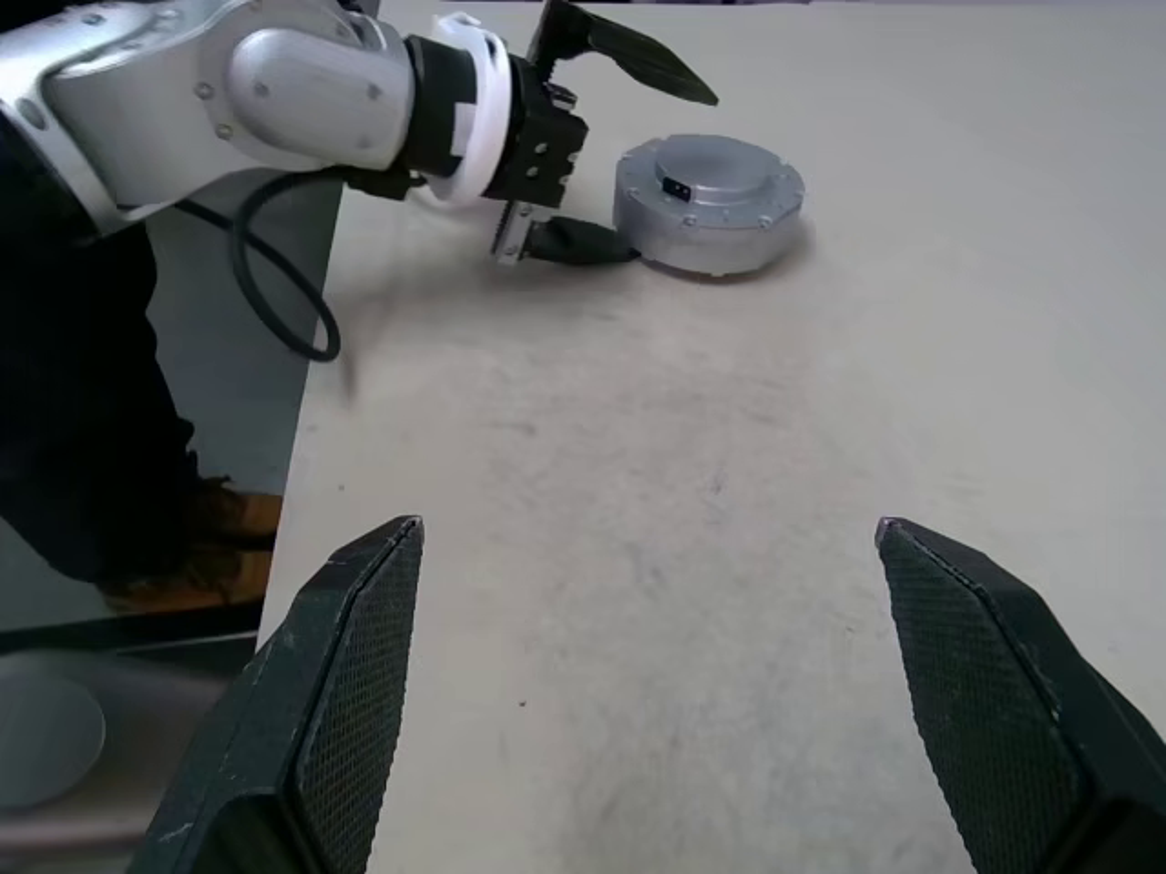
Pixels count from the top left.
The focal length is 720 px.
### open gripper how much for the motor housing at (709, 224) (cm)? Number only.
8.8

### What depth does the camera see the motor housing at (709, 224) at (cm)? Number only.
32.7

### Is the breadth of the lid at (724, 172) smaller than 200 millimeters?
Yes.

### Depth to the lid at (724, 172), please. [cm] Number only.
34.5

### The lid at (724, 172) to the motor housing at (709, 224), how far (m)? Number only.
0.037

